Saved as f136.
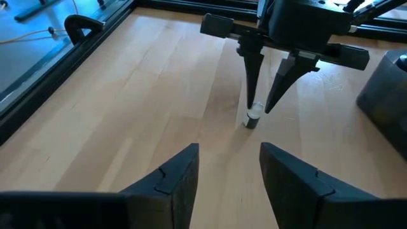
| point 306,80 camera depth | 369 mm. |
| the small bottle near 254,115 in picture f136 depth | 282 mm. |
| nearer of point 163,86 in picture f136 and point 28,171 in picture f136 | Point 28,171 in picture f136. |
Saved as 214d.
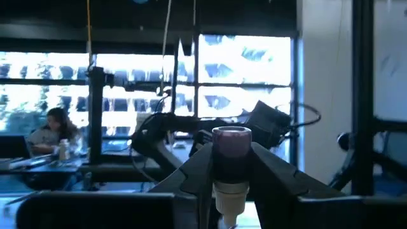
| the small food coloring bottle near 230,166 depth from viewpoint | 97 mm. |
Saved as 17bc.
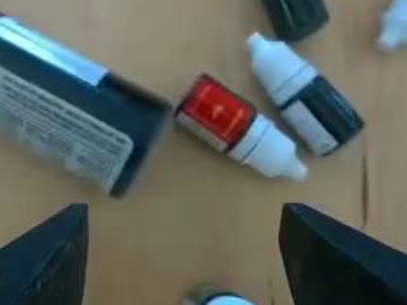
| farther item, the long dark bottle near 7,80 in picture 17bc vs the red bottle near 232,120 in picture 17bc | The red bottle. |
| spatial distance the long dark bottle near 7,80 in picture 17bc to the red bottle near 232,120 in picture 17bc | 73 mm. |
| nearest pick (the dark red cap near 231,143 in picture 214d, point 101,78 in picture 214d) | The dark red cap near 231,143 in picture 214d. |
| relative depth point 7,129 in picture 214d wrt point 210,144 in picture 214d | 2456 mm. |
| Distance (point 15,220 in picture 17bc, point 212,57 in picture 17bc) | 92 mm. |
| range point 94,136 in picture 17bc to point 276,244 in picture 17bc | 76 mm. |
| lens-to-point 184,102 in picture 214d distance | 2871 mm. |
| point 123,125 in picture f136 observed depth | 291 mm. |
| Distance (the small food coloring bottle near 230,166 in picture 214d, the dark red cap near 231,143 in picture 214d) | 11 mm. |
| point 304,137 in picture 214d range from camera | 2709 mm. |
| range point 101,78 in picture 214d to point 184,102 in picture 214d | 2026 mm. |
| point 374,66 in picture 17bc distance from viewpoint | 191 mm. |
